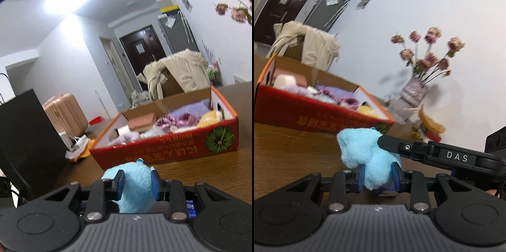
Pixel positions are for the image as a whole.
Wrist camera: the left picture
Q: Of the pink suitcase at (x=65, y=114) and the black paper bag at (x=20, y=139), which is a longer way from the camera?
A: The farther one is the pink suitcase.
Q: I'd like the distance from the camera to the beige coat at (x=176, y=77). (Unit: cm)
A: It's roughly 102.1 centimetres from the lens.
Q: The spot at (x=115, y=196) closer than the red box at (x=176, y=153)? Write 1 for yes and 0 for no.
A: 1
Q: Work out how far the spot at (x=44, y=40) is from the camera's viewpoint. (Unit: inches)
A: 100.8 inches.
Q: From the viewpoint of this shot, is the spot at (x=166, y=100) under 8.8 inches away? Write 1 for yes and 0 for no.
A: 0
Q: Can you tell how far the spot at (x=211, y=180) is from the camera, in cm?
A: About 18.8 centimetres.
